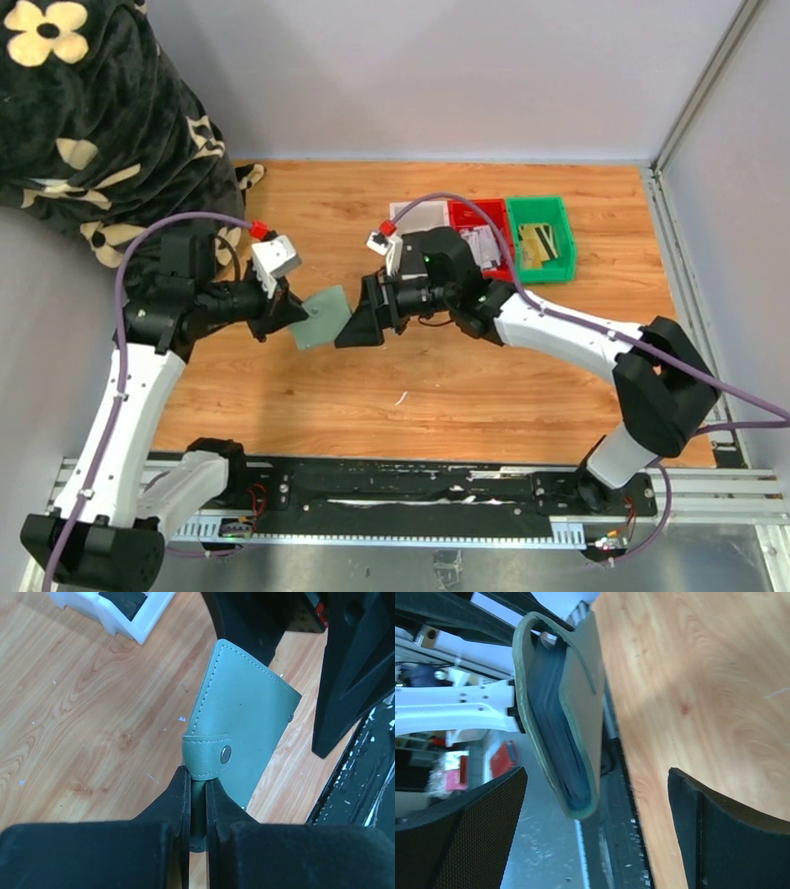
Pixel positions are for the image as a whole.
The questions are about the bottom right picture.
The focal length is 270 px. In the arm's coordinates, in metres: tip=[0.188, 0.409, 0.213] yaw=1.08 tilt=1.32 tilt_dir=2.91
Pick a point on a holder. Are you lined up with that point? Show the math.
Holder: at (561, 728)
Where the gripper would land if lowered vertically: (733, 802)
Offset right in the image ~ 0.032 m (measured parallel to the ground, though from here the point appears left of the landing spot)
Offset up in the image ~ 0.004 m
Image right, in the arm's axes = (cos(yaw), sin(yaw)) = (cos(1.08), sin(1.08)) = (0.471, 0.882)
Image up, in the arm's axes = (-sin(yaw), cos(yaw)) = (-0.882, 0.471)
Move = offset right * image right + offset up * image up = 0.032 * (0.471, 0.882) + 0.004 * (-0.882, 0.471) = (0.012, 0.030) m
New position = tip + move = (0.188, 0.409) + (0.012, 0.030) = (0.200, 0.439) m
Distance to move = sqrt(0.012**2 + 0.030**2) = 0.032 m
Lined up (within 0.02 m)? 0.032 >= 0.02, so no
